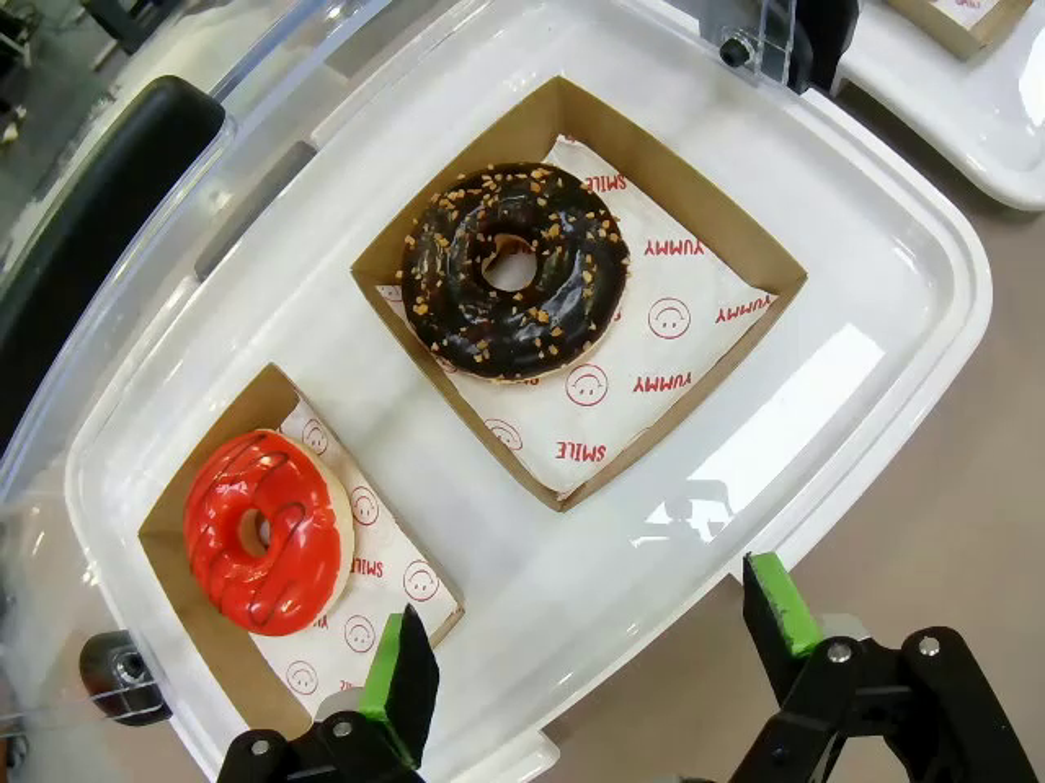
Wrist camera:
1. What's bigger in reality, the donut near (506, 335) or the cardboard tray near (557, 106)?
the cardboard tray
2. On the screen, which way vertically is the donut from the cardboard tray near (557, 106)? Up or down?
down
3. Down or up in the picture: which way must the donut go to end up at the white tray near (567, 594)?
down
